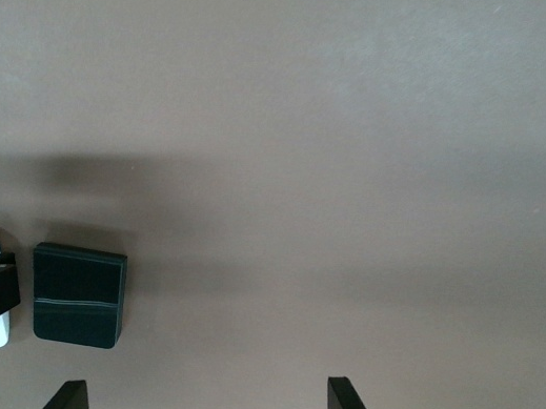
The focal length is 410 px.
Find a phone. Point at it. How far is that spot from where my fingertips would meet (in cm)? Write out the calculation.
Where the fingertips would meet: pixel (208, 386), depth ~ 16.4 cm
Phone: pixel (80, 293), depth ~ 32.8 cm
Ahead = object depth - fingertip depth = 32.8 - 16.4 = 16.4 cm
Right of the fingertips ~ -11.4 cm
Down from the fingertips ~ -1.5 cm
Straight-line distance = sqrt(ahead**2 + right**2 + down**2) = sqrt(16.4**2 + (-11.4)**2 + (-1.5)**2) = 20.0 cm
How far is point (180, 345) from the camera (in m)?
0.360
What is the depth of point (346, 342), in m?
0.355
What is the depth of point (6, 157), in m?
0.314
